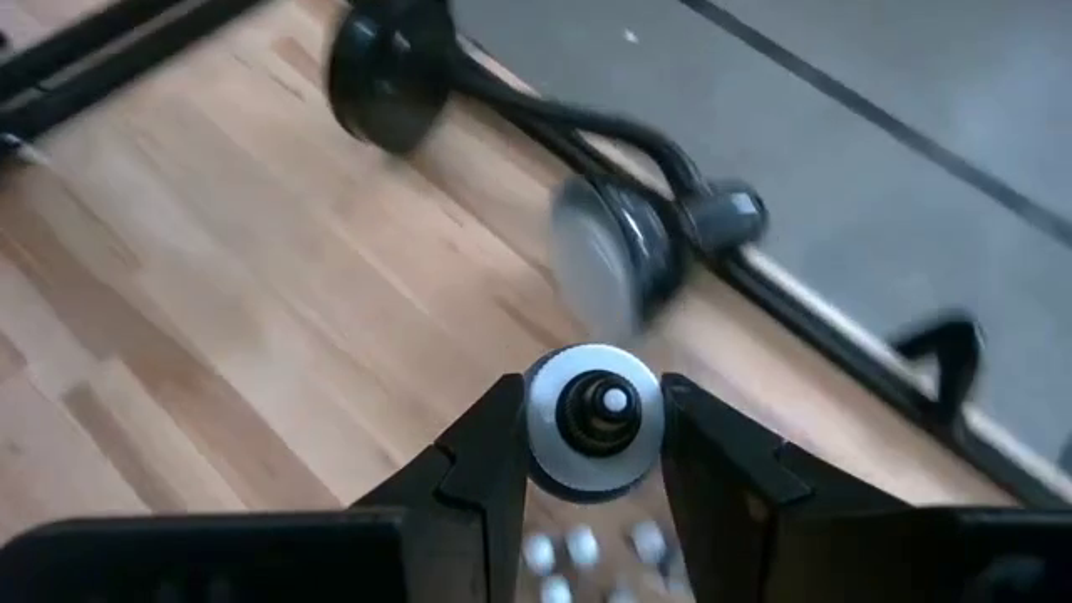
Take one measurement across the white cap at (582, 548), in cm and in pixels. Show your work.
True size: about 2.4 cm
Endpoints: (582, 525), (582, 566)
Apparent size = 566 - 525 = 41 px
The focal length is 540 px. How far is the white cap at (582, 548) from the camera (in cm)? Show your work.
Distance from the camera = focal length * true size / apparent size = 540 * 2.4 / 41 = 31.6 cm
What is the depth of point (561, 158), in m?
0.490
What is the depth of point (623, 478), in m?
0.095
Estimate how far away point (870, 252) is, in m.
1.426
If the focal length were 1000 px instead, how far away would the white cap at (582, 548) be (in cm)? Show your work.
Distance from the camera = focal length * true size / apparent size = 1000 * 2.4 / 41 = 58.5 cm
